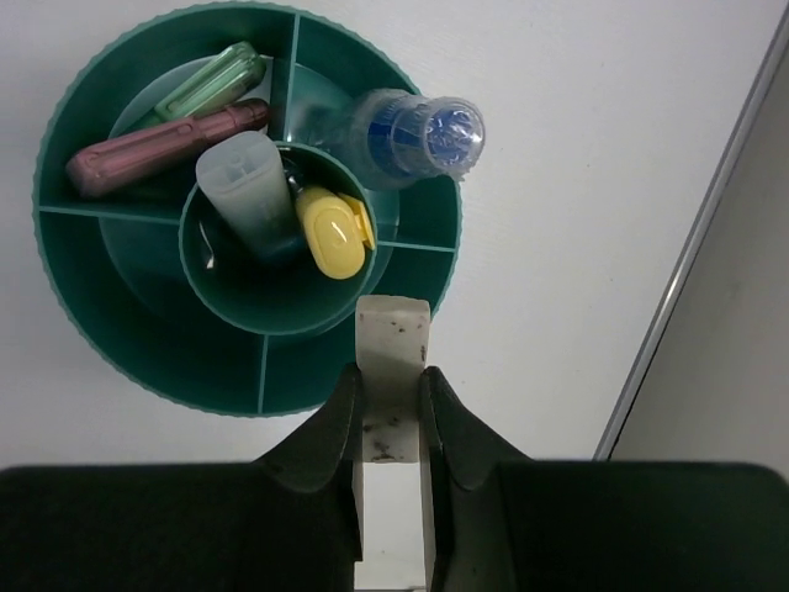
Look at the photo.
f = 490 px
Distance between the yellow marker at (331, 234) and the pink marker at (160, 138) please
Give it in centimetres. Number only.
9.6
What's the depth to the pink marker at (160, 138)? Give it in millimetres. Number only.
181
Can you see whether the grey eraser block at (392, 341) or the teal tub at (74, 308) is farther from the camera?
teal tub
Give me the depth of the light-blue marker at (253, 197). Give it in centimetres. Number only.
13.9
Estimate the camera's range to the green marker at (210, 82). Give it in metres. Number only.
0.191
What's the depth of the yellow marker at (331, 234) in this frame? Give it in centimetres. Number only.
13.3
